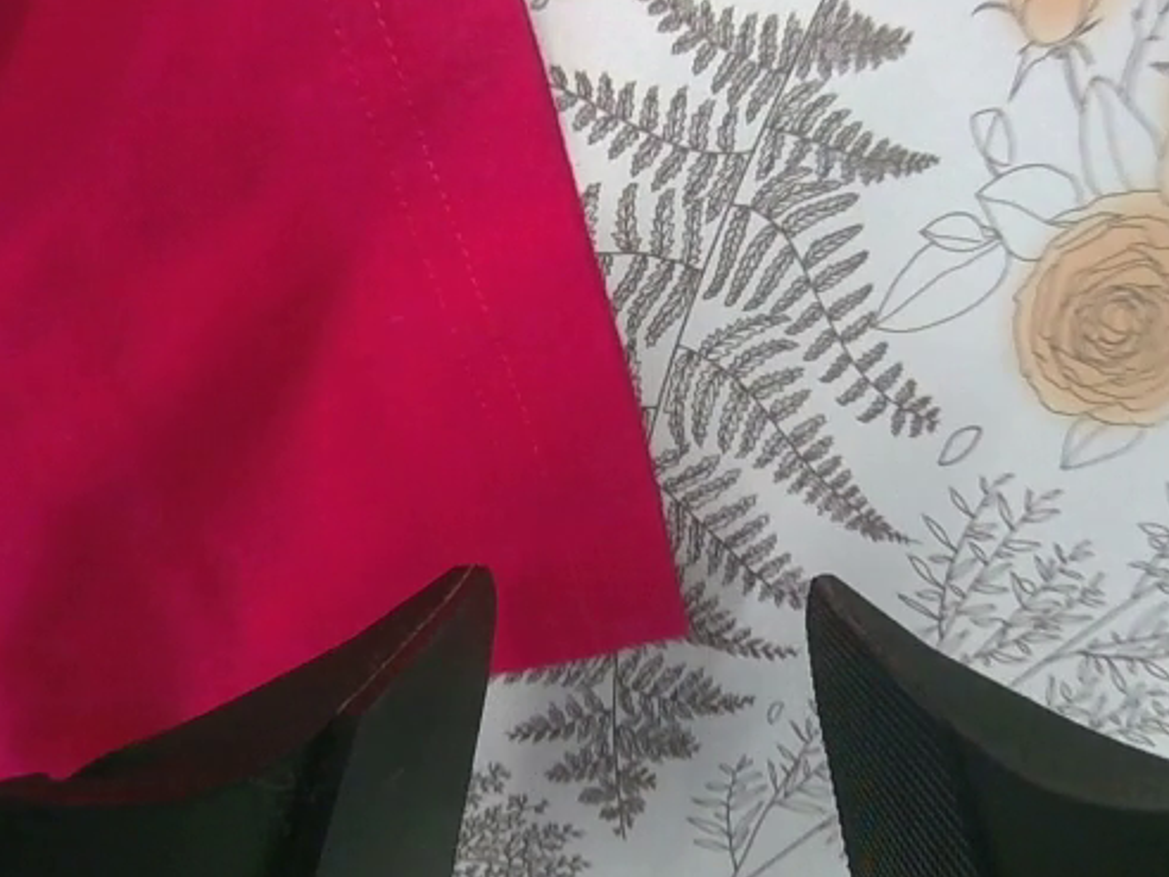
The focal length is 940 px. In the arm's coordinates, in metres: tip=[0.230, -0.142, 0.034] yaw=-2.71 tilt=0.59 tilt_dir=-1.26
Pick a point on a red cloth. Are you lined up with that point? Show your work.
Red cloth: at (267, 355)
Where the gripper would land: (635, 541)
Error right in the image ≈ -0.061 m
Error up in the image ≈ 0.035 m
Image right, in the arm's axes = (cos(yaw), sin(yaw)) = (cos(-2.71), sin(-2.71)) = (-0.908, -0.418)
Image up, in the arm's axes = (-sin(yaw), cos(yaw)) = (0.418, -0.908)
Move = error right * image right + error up * image up = -0.061 * (-0.908, -0.418) + 0.035 * (0.418, -0.908) = (0.070, -0.006) m
Goal = tip + move = (0.230, -0.142) + (0.070, -0.006) = (0.300, -0.148) m
Distance to move = sqrt(0.070^2 + (-0.006)^2) = 0.070 m
Lined up (within 0.02 m)? 0.070 >= 0.02, so no
